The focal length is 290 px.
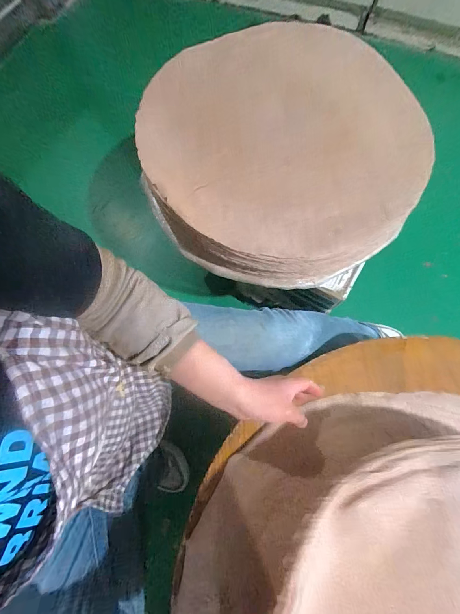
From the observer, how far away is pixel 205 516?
417 millimetres

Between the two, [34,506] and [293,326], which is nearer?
[34,506]

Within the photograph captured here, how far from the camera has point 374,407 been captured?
447 mm

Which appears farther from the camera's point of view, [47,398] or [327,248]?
[327,248]

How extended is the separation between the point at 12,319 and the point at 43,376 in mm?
52

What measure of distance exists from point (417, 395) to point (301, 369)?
186 mm

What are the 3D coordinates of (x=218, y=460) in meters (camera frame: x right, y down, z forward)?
(-0.017, 0.235, 0.437)

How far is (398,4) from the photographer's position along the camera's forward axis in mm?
1007

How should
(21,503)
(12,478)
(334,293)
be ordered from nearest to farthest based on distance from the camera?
(12,478) → (21,503) → (334,293)

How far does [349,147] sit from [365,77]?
188 millimetres

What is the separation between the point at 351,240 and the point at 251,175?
21.3 centimetres

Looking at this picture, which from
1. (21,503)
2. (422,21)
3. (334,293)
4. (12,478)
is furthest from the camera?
(422,21)

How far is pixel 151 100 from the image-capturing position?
617 millimetres

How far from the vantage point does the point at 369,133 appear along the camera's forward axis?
54.2cm

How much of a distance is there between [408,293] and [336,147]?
81.9cm

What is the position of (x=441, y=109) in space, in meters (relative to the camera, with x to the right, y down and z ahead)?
(0.908, -0.845, 1.226)

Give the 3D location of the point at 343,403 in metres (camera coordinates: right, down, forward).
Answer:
(0.180, 0.153, 0.452)

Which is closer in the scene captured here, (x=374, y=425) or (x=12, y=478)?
(x=12, y=478)

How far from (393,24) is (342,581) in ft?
5.214

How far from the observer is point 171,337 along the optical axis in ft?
1.118

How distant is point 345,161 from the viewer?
527mm

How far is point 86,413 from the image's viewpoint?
249 mm

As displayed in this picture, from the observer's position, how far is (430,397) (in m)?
0.454
